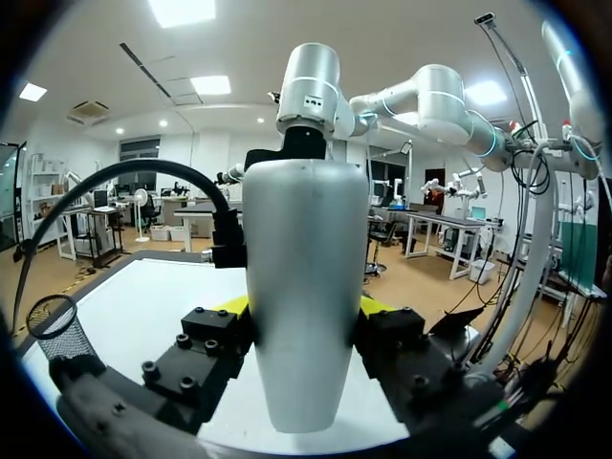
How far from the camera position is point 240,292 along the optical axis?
38.1 centimetres

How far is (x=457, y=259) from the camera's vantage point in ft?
6.82

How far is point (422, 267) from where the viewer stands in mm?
2630

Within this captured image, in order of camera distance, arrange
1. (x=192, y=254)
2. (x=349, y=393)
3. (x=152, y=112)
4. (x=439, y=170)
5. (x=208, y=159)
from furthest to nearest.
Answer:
(x=439, y=170) → (x=208, y=159) → (x=152, y=112) → (x=192, y=254) → (x=349, y=393)

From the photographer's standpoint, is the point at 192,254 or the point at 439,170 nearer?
the point at 192,254

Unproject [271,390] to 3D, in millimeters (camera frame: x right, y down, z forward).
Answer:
(-19, 93, 82)

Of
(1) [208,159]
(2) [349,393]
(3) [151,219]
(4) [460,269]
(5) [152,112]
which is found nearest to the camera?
(2) [349,393]

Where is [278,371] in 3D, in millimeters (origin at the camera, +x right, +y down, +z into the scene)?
(-13, 72, 78)

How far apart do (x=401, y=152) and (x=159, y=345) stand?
4852mm

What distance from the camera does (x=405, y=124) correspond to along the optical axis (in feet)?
12.26

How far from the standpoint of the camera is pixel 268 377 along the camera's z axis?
0.08 m

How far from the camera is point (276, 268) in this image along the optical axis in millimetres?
74

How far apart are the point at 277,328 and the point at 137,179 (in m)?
6.14

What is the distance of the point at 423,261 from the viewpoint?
113.88 inches

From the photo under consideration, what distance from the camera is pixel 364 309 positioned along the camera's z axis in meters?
0.09

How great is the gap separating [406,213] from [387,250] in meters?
0.77

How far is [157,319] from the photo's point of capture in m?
0.23

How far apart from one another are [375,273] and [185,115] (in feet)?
14.92

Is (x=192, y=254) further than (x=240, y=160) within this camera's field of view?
No

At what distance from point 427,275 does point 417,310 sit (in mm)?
1005

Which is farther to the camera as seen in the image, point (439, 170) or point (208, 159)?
point (439, 170)

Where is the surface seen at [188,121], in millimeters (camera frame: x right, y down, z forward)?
(-2676, -2327, 3636)

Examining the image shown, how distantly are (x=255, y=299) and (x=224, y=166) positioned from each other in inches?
202.76
